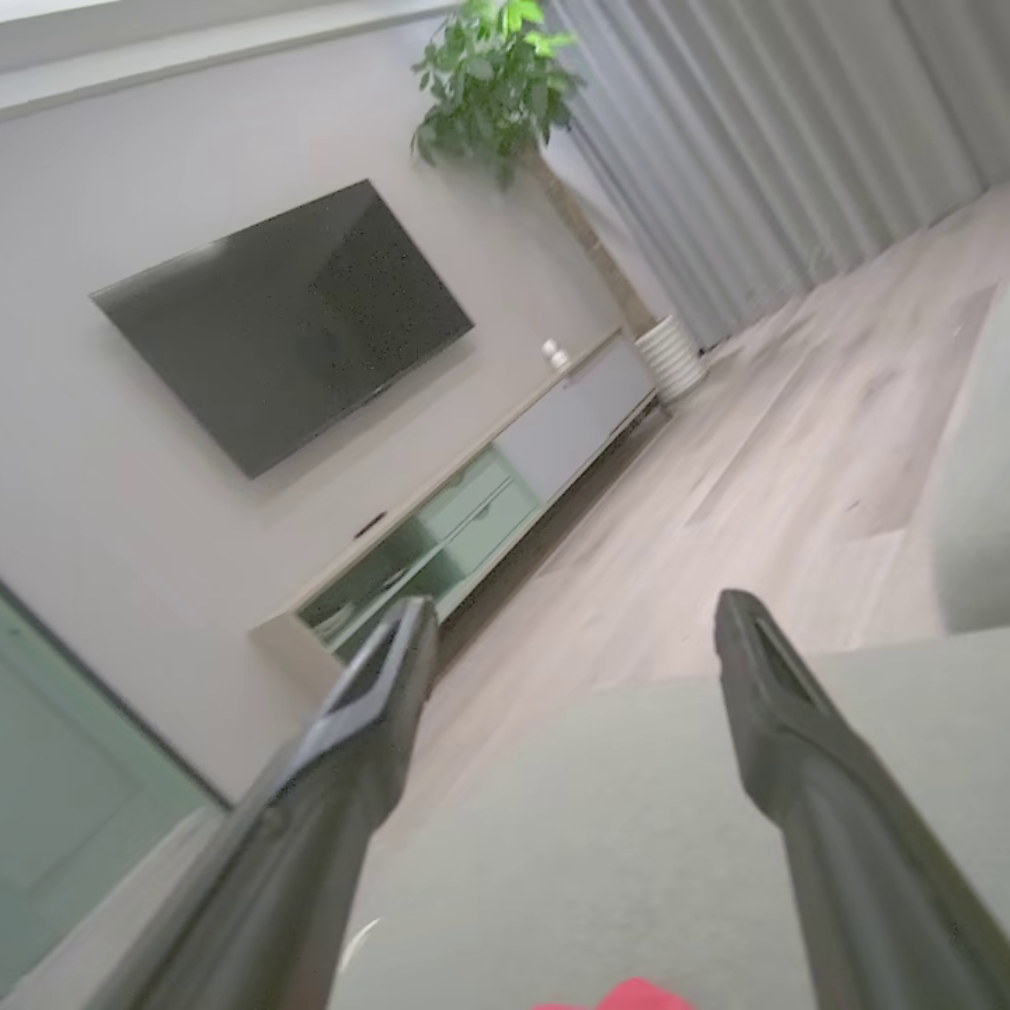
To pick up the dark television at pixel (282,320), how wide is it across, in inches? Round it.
28 inches
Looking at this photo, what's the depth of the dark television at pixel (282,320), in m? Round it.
2.44 meters
